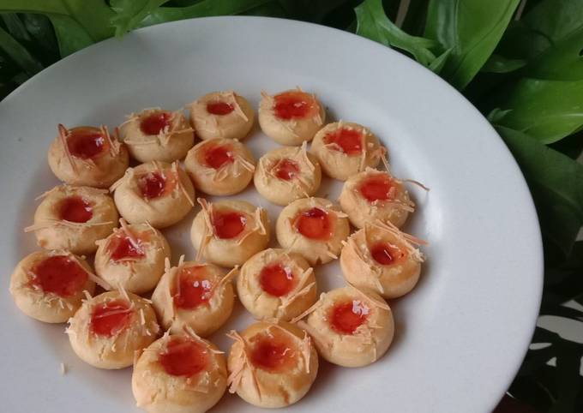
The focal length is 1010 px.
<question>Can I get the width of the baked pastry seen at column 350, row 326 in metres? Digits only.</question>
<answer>0.037</answer>
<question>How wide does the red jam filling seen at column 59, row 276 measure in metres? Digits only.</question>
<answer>0.022</answer>
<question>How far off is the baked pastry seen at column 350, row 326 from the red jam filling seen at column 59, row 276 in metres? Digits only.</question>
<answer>0.118</answer>
